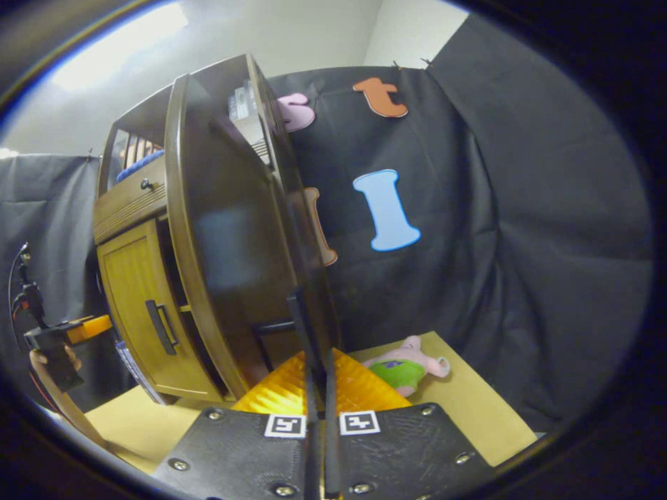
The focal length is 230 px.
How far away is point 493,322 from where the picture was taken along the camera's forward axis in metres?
0.776

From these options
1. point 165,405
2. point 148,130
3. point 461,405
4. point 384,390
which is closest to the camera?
point 384,390

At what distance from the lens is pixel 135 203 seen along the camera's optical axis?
37.2 centimetres

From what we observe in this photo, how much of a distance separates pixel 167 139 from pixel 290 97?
104.5 cm

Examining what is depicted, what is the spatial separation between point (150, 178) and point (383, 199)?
72.2 cm

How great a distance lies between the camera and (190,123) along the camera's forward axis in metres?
0.092

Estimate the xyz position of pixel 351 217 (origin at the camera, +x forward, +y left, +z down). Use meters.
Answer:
(0.793, -0.066, -0.129)

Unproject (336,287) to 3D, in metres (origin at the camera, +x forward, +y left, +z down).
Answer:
(0.783, -0.011, 0.150)

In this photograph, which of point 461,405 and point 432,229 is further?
point 432,229

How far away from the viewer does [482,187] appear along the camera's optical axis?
73.0 cm

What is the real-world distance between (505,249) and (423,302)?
41.9 cm

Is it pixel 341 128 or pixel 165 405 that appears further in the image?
pixel 341 128

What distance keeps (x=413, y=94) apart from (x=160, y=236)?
3.844 ft

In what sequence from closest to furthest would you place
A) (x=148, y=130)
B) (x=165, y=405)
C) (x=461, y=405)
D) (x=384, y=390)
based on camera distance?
1. (x=384, y=390)
2. (x=461, y=405)
3. (x=165, y=405)
4. (x=148, y=130)

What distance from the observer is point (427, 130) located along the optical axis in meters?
0.773

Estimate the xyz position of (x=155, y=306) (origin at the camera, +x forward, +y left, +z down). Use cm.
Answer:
(34.5, 36.0, 12.9)

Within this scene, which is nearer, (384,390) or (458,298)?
(384,390)

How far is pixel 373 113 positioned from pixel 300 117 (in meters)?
0.312

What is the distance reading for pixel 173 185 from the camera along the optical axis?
8.3cm

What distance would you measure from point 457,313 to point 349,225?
22.69 inches

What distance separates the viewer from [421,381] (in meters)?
0.464

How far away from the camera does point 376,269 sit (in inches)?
30.66

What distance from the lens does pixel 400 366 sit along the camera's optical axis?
0.453 metres
